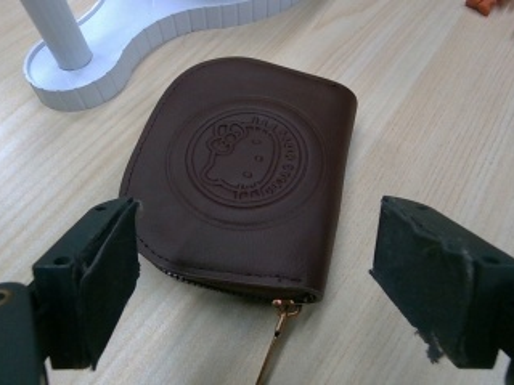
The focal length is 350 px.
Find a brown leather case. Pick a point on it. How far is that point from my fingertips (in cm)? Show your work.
Where the fingertips would meet: at (257, 215), depth: about 11.4 cm
Brown leather case: at (233, 177), depth: about 13.7 cm
Forward = object depth - fingertip depth = 13.7 - 11.4 = 2.3 cm
Right of the fingertips: about -0.7 cm
Down from the fingertips: about -1.4 cm
Total distance = sqrt(forward^2 + right^2 + down^2) = sqrt(2.3^2 + (-0.7)^2 + (-1.4)^2) = 2.8 cm
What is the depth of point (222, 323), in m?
0.135
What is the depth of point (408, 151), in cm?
16.8
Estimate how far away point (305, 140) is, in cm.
14.3
